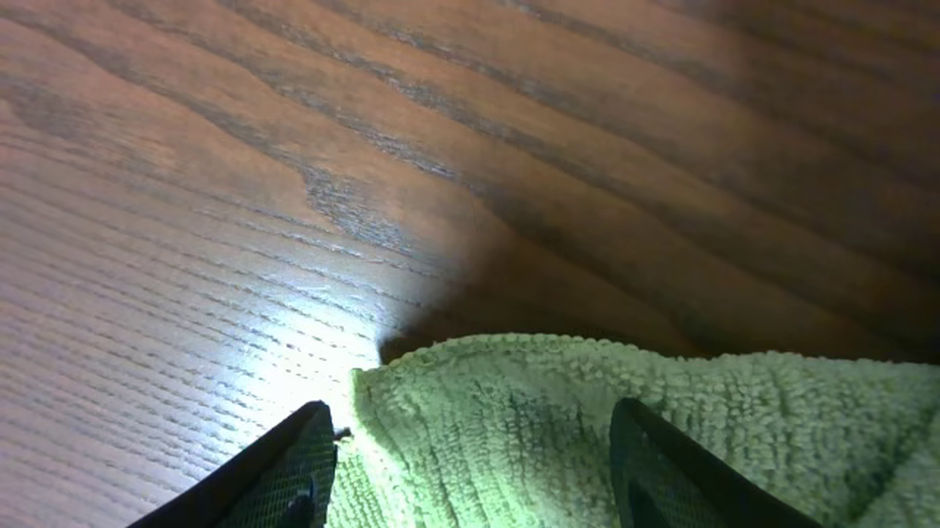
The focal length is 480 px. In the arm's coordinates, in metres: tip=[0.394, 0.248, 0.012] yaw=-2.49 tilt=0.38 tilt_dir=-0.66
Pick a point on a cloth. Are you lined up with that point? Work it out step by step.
Cloth: pixel (475, 449)
Spot straight below the gripper: (469, 419)
Error right in the image ≈ 0.002 m
Error up in the image ≈ -0.007 m
Image right, in the arm's axes = (cos(yaw), sin(yaw)) = (cos(-2.49), sin(-2.49)) = (-0.795, -0.606)
Image up, in the arm's axes = (-sin(yaw), cos(yaw)) = (0.606, -0.795)
Move = error right × image right + error up × image up = 0.002 × (-0.795, -0.606) + (-0.007) × (0.606, -0.795) = (-0.006, 0.004) m
Goal = tip + move = (0.394, 0.248) + (-0.006, 0.004) = (0.388, 0.252) m
Distance to move = √((-0.006)² + 0.004²) = 0.007 m
Lined up (within 0.02 m)? 0.007 < 0.02, so yes
